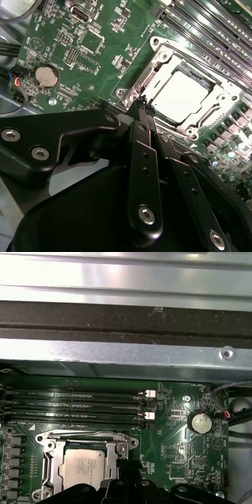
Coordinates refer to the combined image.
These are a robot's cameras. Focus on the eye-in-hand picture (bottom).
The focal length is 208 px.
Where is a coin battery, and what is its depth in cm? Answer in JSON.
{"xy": [201, 422], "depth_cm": 20.4}
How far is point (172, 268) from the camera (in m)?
0.250
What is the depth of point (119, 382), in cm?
21.1
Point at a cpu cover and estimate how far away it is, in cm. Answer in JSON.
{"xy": [51, 454], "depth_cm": 20.4}
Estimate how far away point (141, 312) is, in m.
0.064
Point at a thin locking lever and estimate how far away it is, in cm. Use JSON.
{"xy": [85, 433], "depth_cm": 20.6}
